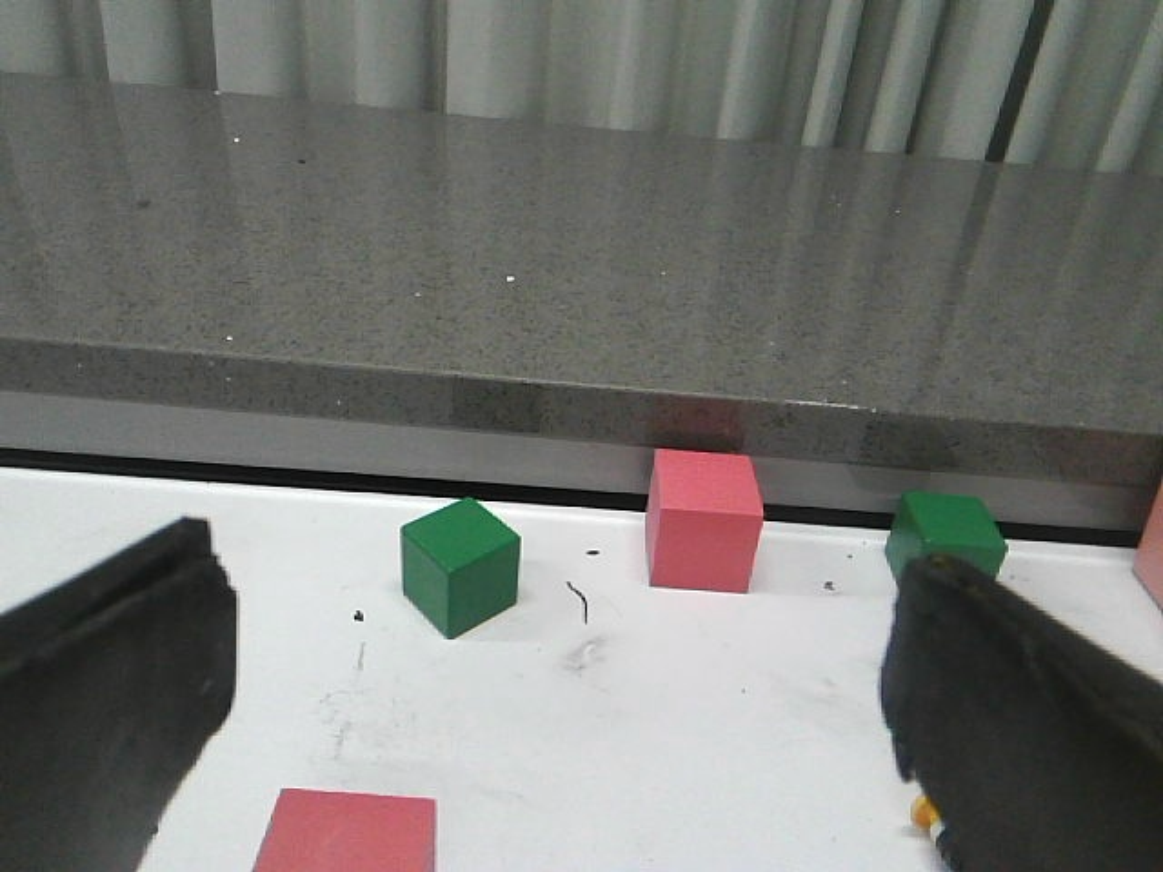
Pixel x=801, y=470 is 4.0 cm above the tabletop.
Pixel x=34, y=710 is 30.8 cm above the tabletop.
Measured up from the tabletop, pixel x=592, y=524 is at 0.0 cm.
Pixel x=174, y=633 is 30.0 cm above the tabletop.
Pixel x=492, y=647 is 0.0 cm above the tabletop.
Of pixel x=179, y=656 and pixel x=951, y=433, pixel x=951, y=433 is lower.
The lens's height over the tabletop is 36.5 cm.
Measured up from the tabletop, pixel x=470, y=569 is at 4.2 cm.
